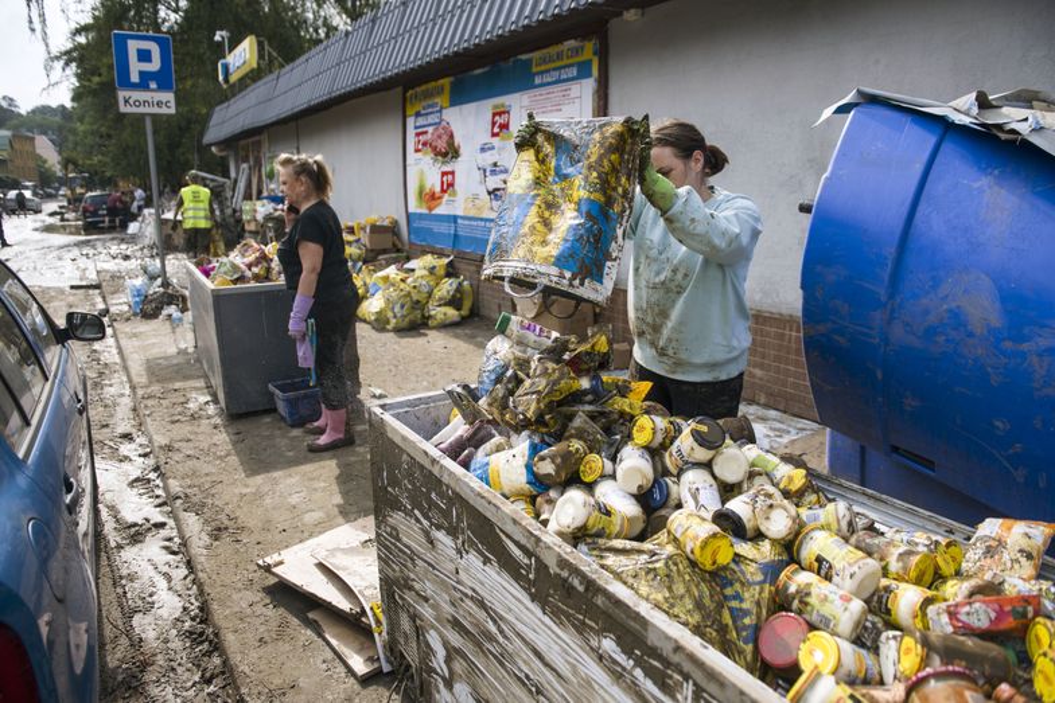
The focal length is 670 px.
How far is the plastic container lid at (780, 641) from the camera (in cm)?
134.0
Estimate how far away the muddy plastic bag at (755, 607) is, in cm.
143.5
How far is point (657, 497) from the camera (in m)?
1.800
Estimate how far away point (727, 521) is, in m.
1.568
